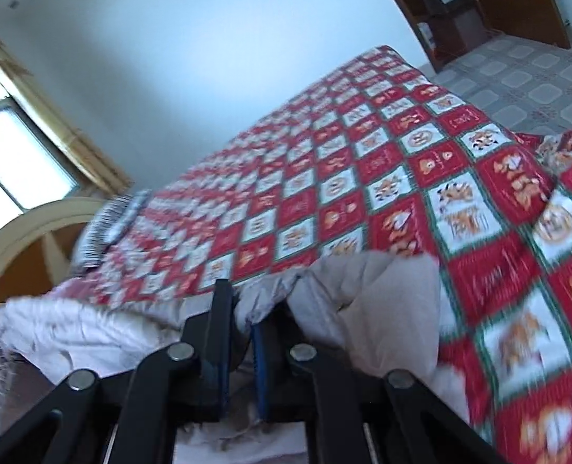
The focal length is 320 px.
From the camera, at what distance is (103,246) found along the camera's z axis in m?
1.369

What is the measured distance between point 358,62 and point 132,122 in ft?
5.509

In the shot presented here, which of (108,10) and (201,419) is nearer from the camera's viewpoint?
(201,419)

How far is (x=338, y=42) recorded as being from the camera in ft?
5.846

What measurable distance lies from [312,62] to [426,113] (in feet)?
5.031

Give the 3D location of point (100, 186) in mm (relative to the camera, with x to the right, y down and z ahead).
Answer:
(-1165, -282, 1816)

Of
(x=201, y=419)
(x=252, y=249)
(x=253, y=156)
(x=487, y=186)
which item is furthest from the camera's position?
(x=253, y=156)

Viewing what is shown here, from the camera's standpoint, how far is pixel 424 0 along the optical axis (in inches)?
97.72

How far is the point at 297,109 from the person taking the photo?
1188 millimetres

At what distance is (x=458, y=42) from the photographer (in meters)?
2.152

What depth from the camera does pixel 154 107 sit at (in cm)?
201.8

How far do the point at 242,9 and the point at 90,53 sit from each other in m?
1.133

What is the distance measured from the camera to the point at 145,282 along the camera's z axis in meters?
0.839

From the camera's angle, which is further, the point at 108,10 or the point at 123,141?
the point at 123,141

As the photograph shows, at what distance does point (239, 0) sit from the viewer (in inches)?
64.46

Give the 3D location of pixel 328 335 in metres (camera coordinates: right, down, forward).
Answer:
(0.015, 0.034, 0.105)

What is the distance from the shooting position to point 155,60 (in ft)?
6.037

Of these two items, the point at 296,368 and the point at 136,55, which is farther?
the point at 136,55

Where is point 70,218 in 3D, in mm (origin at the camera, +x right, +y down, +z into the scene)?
(-1199, -62, 1553)

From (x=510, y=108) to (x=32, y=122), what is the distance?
2930 millimetres

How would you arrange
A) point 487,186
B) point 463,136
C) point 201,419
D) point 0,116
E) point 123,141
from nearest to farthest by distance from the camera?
point 201,419
point 487,186
point 463,136
point 0,116
point 123,141

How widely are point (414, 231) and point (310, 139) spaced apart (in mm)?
527

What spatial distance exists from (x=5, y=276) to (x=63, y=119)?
1.100 meters
